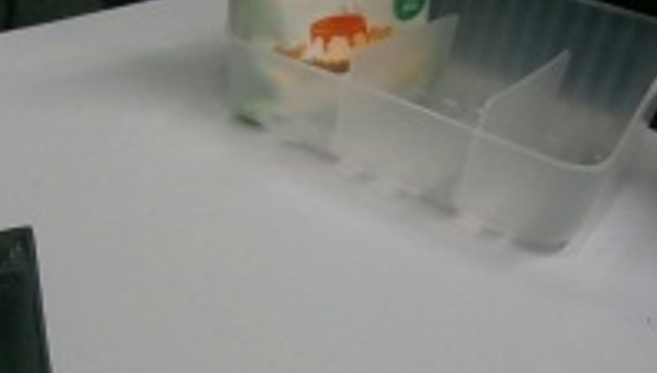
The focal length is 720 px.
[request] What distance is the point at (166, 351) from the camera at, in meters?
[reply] 0.256 meters or so.
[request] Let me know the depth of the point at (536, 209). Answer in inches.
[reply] 13.5 inches.
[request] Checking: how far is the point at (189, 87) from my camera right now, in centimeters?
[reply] 46.4 centimeters, roughly.
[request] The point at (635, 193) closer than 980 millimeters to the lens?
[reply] Yes.
